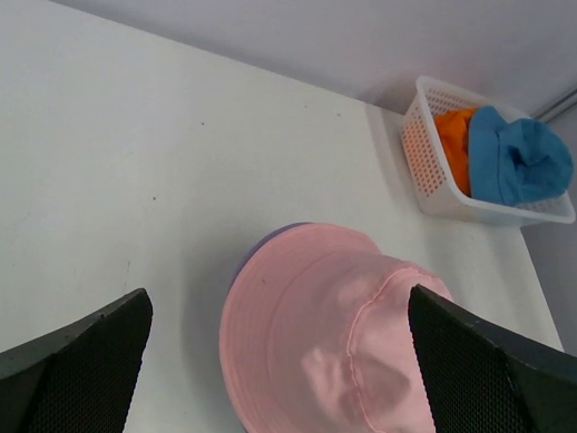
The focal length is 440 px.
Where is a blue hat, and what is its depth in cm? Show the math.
Location: (520, 163)
Opposite edges: (521, 119), (521, 203)
Apparent size = 203 - 119 = 84 px
Real size ≈ 14.8 cm
Depth = focal length × real size / apparent size = 440 × 14.8 / 84 = 77.5 cm
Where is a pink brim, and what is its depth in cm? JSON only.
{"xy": [261, 284], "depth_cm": 38.3}
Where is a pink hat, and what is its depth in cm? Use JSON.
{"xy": [320, 363], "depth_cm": 31.4}
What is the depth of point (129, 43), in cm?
62.1
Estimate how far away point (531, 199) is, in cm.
75.9
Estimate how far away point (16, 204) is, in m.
0.46
